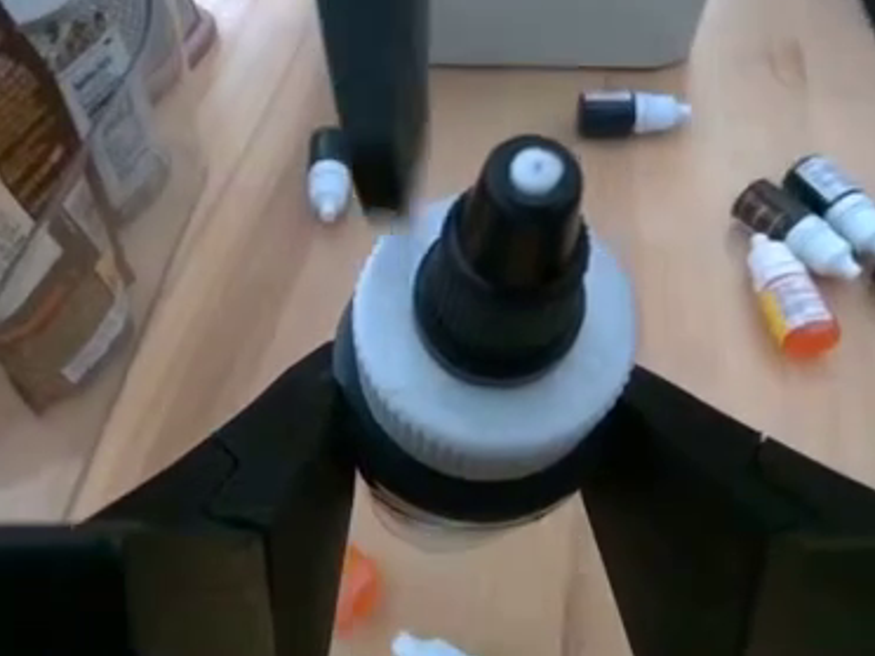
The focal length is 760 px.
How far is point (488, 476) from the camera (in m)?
0.08
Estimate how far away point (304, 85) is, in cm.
39.0
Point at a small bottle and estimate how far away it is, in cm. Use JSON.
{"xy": [789, 297], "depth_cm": 25.0}
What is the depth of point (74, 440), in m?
0.26
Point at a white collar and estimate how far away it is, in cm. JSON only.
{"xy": [391, 375], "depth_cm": 7.9}
